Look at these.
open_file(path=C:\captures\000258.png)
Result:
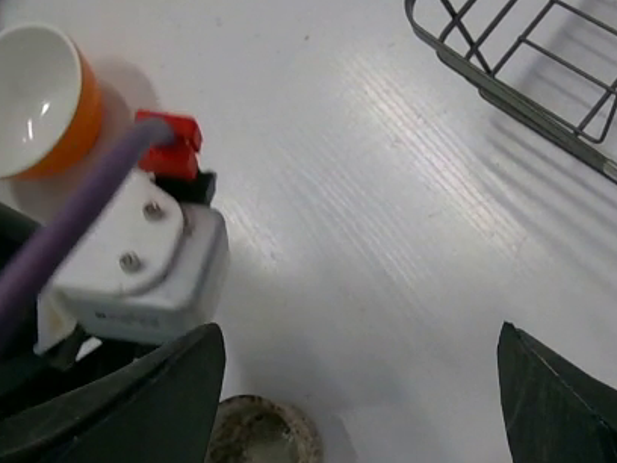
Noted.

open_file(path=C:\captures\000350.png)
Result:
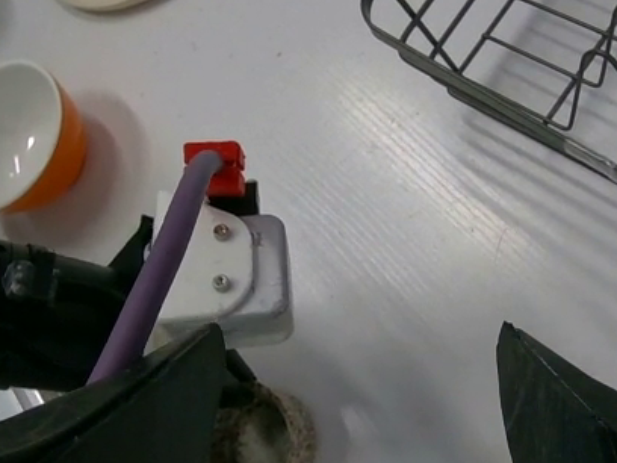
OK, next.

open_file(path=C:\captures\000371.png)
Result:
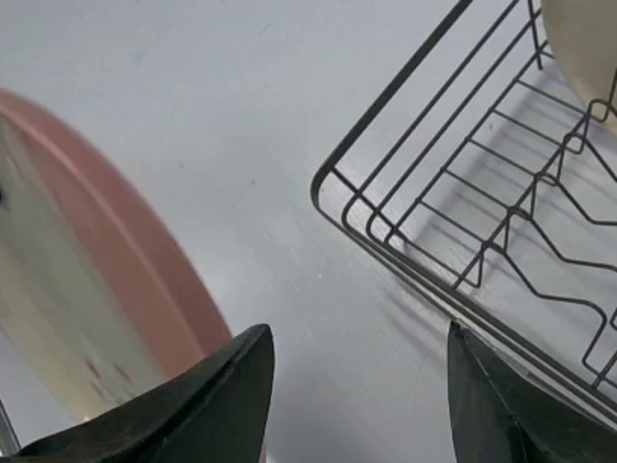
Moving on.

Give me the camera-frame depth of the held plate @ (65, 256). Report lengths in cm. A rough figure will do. Roughly 23 cm from the viewpoint.
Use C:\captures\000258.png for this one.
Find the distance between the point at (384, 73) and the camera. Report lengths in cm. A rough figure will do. Looks like 40 cm.
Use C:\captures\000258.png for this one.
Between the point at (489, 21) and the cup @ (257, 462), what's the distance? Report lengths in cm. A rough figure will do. Around 31 cm.
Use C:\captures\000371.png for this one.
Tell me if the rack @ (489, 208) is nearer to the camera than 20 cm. No
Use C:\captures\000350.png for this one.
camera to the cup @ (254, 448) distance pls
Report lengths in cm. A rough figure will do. Depth: 36 cm.
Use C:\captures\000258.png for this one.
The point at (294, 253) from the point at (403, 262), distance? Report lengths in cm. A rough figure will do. approx 7 cm
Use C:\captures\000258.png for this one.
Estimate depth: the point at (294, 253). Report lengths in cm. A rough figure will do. Estimated at 39 cm.
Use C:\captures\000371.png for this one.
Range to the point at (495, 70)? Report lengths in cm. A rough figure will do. Its depth is about 47 cm.
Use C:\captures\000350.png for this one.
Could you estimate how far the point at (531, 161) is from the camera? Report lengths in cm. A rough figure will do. Close to 34 cm.
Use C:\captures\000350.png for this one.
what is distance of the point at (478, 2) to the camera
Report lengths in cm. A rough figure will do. The camera is 38 cm from the point at (478, 2).
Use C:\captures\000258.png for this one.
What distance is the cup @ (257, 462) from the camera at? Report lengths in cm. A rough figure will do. I'd say 36 cm.
